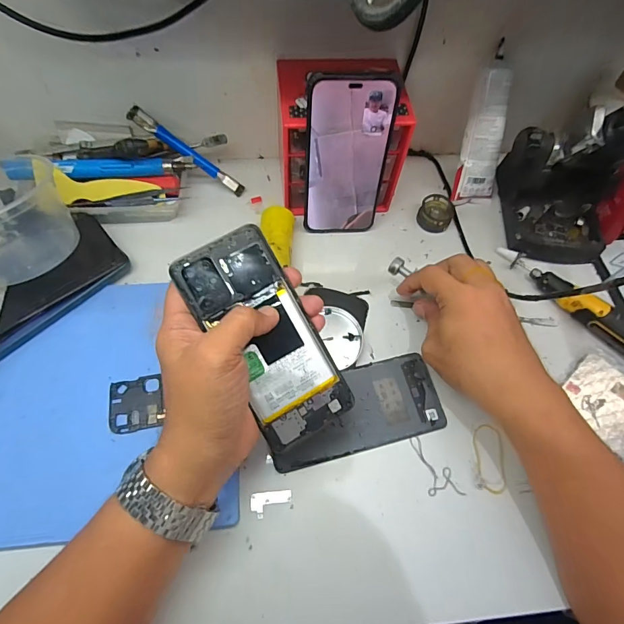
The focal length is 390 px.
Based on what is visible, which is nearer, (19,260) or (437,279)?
(437,279)

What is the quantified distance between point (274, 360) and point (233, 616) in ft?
0.594

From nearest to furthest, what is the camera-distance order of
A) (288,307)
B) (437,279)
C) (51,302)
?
(288,307) < (437,279) < (51,302)

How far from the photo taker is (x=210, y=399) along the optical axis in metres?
0.230

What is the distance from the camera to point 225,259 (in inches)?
11.04

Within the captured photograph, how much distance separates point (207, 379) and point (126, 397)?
0.146m

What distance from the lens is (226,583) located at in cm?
28.2

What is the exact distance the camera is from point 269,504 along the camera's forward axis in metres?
0.309

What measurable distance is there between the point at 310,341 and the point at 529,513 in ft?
0.742

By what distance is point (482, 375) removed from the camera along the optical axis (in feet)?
0.938

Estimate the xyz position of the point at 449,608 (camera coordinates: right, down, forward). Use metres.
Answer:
(0.100, 0.215, 0.283)

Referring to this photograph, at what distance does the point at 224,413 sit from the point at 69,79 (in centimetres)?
40.9

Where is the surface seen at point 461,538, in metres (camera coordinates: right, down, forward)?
(0.117, 0.178, 0.305)

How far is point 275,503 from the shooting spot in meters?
0.310

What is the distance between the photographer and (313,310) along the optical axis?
291 millimetres

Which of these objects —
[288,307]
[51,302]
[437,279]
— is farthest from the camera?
[51,302]

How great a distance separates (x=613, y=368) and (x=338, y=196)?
31.4 centimetres

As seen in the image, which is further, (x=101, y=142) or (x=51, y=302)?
(x=101, y=142)

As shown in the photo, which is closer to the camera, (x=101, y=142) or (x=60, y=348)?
(x=60, y=348)

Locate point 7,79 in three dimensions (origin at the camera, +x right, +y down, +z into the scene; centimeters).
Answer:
(-31.4, -23.9, 40.1)

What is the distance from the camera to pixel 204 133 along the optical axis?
0.467 meters

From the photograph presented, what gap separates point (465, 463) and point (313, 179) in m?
0.295

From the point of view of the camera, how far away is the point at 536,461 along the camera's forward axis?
278mm
